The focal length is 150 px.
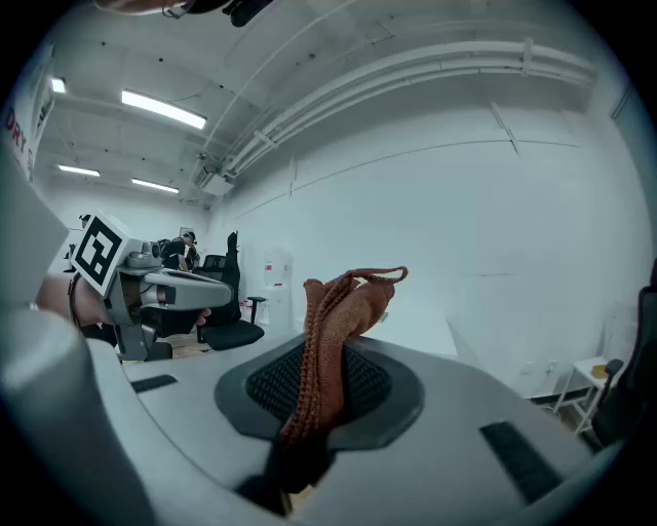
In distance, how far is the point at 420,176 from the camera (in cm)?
113.1

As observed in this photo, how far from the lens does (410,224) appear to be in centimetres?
116.5

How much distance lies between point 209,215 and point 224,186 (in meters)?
2.311

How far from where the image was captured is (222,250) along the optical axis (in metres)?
3.444

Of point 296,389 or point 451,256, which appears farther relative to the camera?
point 451,256

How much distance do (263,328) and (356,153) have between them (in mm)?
2239

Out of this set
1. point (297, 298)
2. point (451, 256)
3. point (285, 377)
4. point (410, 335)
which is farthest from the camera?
point (297, 298)

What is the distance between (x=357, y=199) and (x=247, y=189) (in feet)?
8.676

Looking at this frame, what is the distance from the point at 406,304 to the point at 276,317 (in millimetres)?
1371

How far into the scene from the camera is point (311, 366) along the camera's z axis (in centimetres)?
8.2

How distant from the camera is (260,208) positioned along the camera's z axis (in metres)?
2.507

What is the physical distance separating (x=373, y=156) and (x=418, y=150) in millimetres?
451

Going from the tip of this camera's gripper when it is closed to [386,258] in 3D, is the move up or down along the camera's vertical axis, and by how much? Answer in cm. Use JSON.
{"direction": "up", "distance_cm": 5.8}

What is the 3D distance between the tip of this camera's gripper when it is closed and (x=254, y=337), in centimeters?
141.2

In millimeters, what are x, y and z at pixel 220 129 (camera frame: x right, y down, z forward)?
(-1838, -2193, 1853)

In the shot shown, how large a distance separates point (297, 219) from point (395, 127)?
1551 millimetres

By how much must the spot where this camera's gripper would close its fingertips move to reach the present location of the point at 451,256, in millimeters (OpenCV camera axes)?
(912, -73, 865)

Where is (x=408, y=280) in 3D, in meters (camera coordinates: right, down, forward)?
(0.627, 0.173, 1.139)

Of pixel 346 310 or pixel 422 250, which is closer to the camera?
pixel 346 310

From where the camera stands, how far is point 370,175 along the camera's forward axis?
140.2cm

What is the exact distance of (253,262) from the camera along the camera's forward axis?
246.5 cm

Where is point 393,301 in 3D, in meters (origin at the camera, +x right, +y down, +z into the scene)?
(0.530, 0.346, 1.183)

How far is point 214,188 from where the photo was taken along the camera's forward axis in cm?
300.6

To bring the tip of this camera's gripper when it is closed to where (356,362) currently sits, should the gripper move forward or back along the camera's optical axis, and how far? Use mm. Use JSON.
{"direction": "back", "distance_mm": 30}

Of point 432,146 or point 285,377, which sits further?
point 432,146

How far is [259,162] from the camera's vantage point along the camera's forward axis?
2.835 metres

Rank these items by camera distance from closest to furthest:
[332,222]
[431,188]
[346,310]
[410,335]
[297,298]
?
[346,310] → [410,335] → [431,188] → [332,222] → [297,298]
